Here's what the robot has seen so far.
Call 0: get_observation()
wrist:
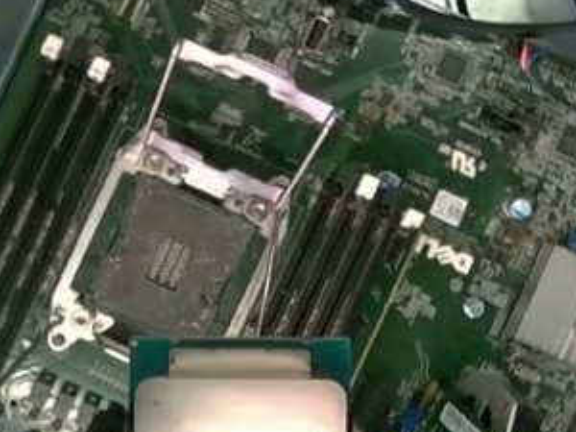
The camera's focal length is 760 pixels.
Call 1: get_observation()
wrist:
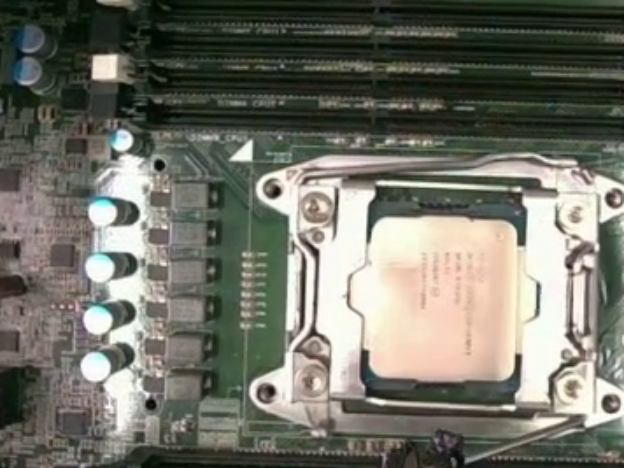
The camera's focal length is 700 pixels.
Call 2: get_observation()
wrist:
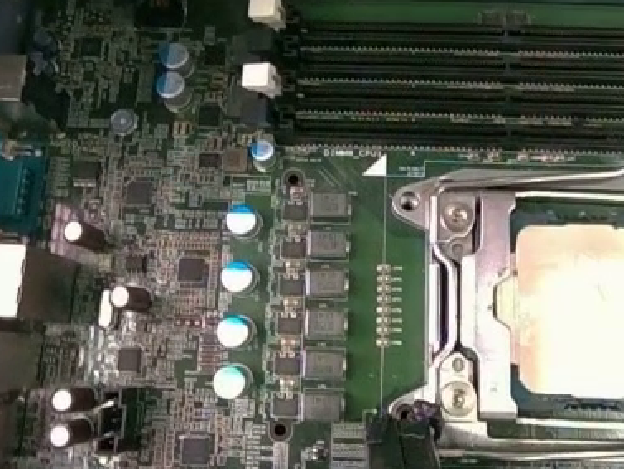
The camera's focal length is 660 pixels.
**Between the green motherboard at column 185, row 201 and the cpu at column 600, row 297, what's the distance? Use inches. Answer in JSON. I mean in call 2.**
{"estimate_in": 4.5}

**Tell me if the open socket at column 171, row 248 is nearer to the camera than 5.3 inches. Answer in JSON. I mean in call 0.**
{"estimate": false}

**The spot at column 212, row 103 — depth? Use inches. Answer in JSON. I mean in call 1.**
{"estimate_in": 7.8}

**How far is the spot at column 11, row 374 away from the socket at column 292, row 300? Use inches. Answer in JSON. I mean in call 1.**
{"estimate_in": 3.2}

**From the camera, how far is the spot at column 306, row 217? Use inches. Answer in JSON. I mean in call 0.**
{"estimate_in": 12.5}

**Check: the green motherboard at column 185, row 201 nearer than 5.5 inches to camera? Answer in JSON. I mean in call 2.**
{"estimate": false}

